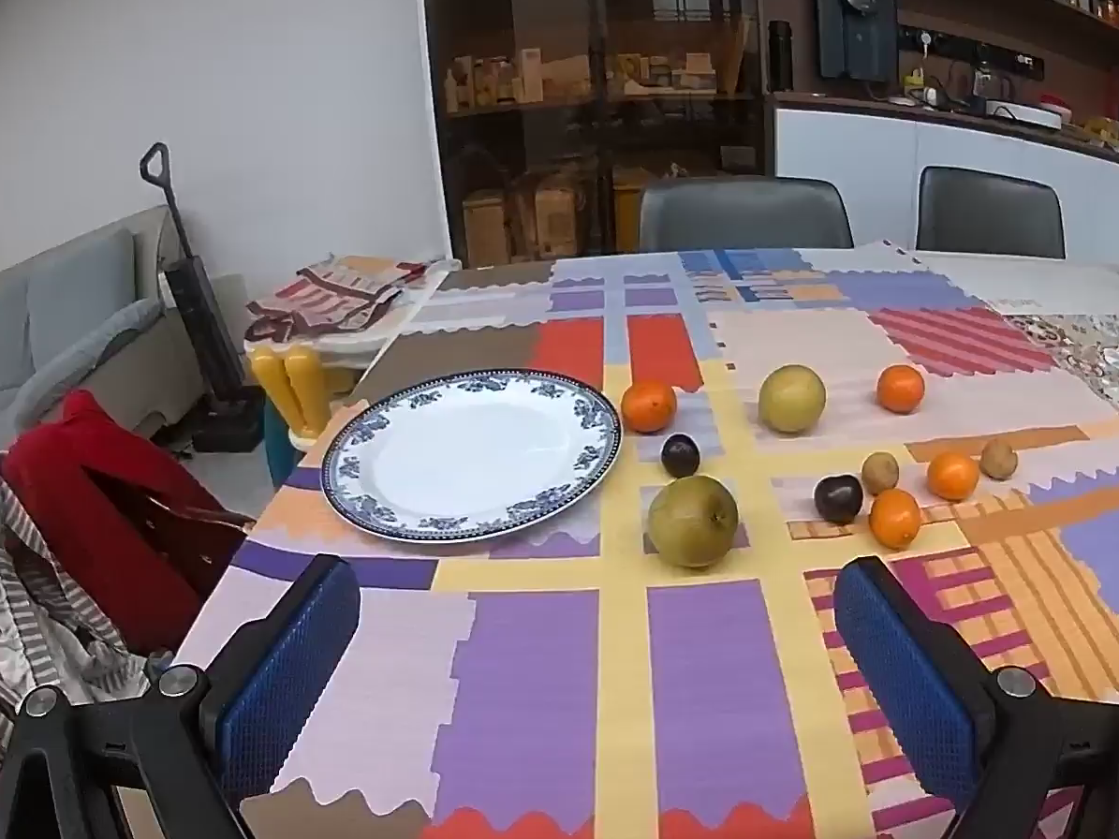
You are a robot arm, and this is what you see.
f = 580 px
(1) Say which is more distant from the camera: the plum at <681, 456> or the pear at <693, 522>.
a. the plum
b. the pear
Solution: a
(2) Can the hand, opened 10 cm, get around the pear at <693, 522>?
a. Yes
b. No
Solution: a
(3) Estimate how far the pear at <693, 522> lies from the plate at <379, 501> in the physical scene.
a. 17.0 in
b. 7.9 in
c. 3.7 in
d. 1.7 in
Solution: b
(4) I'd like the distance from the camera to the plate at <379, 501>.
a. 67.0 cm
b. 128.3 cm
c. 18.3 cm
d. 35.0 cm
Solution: d
